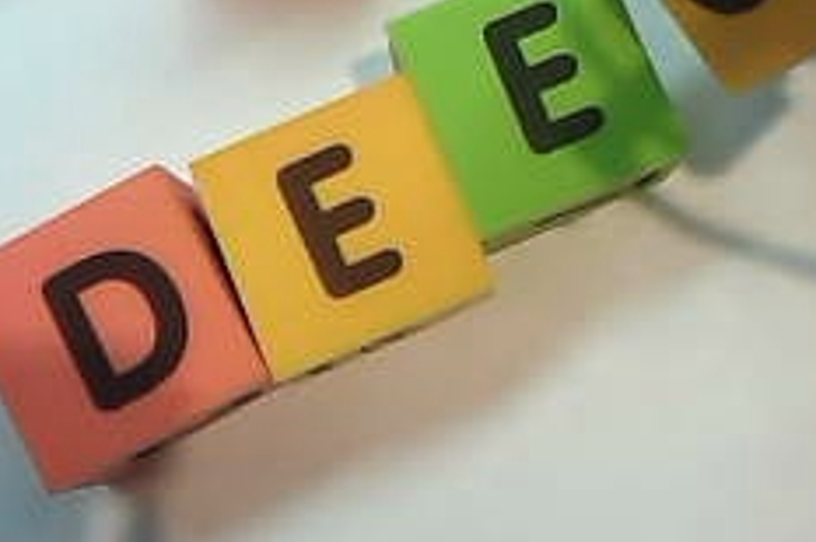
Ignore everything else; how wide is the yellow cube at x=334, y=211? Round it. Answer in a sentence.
The width across the yellow cube at x=334, y=211 works out to 0.05 m.
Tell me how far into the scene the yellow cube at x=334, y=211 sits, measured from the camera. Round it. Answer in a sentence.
The depth of the yellow cube at x=334, y=211 is 0.33 m.
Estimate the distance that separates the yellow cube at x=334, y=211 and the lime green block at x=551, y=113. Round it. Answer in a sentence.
Measured point to point, the yellow cube at x=334, y=211 and the lime green block at x=551, y=113 are 0.05 m apart.
